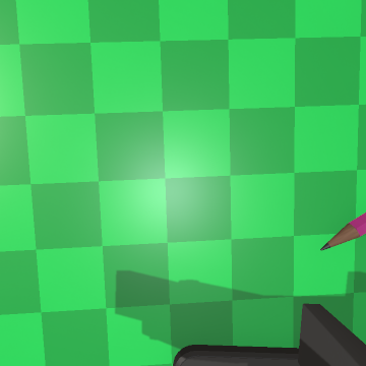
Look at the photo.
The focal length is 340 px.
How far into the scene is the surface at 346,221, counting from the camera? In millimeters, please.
about 171 millimeters
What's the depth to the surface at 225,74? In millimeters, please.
about 156 millimeters
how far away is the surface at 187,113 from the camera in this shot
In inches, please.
about 6.1 inches
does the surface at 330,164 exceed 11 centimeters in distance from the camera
yes
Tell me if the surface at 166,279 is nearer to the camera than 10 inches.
yes
